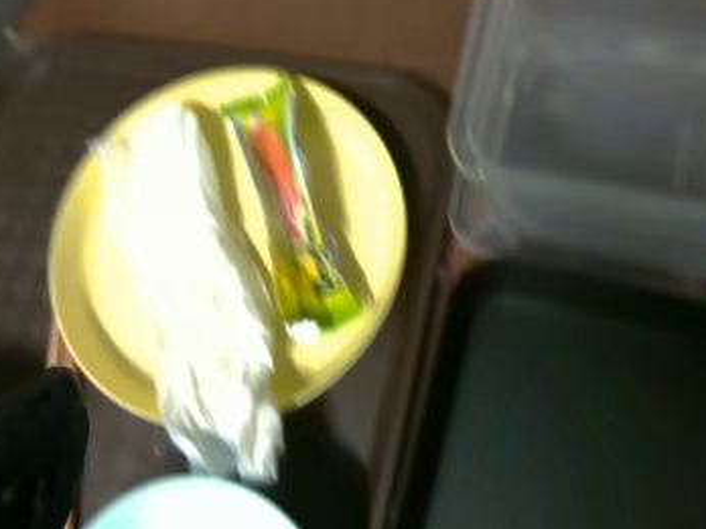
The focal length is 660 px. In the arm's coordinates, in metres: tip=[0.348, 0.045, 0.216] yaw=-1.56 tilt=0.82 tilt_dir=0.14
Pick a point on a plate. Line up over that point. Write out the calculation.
Plate: pixel (356, 187)
Spot straight below the gripper: (471, 445)
Gap right in the image ≈ -0.056 m
Gap up in the image ≈ 0.127 m
Image right, in the arm's axes = (cos(yaw), sin(yaw)) = (cos(-1.56), sin(-1.56)) = (0.011, -1.000)
Image up, in the arm's axes = (-sin(yaw), cos(yaw)) = (1.000, 0.011)
Move = gap right · image right + gap up · image up = -0.056 · (0.011, -1.000) + 0.127 · (1.000, 0.011) = (0.126, 0.057) m
Goal = tip + move = (0.348, 0.045) + (0.126, 0.057) = (0.474, 0.102) m
Distance to move = √(0.126² + 0.057²) = 0.138 m
Lined up before the move (within 0.02 m)? 0.138 ≥ 0.02, so no
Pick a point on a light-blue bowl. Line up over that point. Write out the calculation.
Light-blue bowl: pixel (189, 513)
Spot straight below the gripper: (471, 445)
Gap right in the image ≈ -0.123 m
Gap up in the image ≈ -0.030 m
Image right, in the arm's axes = (cos(yaw), sin(yaw)) = (cos(-1.56), sin(-1.56)) = (0.011, -1.000)
Image up, in the arm's axes = (-sin(yaw), cos(yaw)) = (1.000, 0.011)
Move = gap right · image right + gap up · image up = -0.123 · (0.011, -1.000) + (-0.030) · (1.000, 0.011) = (-0.031, 0.123) m
Goal = tip + move = (0.348, 0.045) + (-0.031, 0.123) = (0.317, 0.168) m
Distance to move = √((-0.031)² + 0.123²) = 0.127 m
Lined up before the move (within 0.02 m)? 0.127 ≥ 0.02, so no
